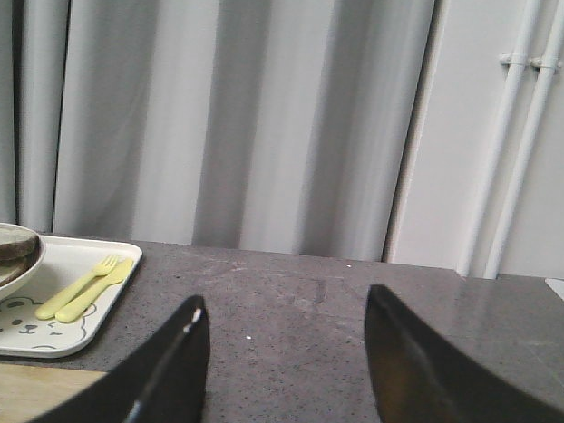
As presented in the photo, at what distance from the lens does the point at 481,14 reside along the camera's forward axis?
25.71 inches

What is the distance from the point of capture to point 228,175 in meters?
0.742

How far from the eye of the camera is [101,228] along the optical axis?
0.770 metres

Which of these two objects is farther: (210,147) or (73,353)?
(210,147)

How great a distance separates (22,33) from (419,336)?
74.3 cm

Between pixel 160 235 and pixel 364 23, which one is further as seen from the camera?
pixel 160 235

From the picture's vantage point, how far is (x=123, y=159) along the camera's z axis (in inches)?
29.39

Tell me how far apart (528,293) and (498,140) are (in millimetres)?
248

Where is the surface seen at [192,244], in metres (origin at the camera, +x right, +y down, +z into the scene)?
(-0.152, 0.056, 0.763)

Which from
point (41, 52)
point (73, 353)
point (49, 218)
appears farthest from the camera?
point (49, 218)

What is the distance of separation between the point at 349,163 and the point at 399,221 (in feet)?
0.419

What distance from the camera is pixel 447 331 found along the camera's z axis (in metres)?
0.579

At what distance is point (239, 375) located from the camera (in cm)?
44.9

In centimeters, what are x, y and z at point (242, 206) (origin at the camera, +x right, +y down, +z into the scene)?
(-6.7, -0.9, 75.8)

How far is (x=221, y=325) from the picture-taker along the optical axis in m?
0.528

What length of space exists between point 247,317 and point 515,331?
1.170 feet

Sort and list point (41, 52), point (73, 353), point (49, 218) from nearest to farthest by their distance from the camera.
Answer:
point (73, 353) < point (41, 52) < point (49, 218)

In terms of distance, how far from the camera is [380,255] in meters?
0.779

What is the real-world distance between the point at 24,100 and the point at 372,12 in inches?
21.20

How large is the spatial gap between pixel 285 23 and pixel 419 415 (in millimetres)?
679

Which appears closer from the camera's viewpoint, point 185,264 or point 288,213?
point 185,264

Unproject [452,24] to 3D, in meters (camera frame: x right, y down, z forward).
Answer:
(0.251, -0.275, 0.656)

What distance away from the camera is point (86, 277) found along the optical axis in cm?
57.7
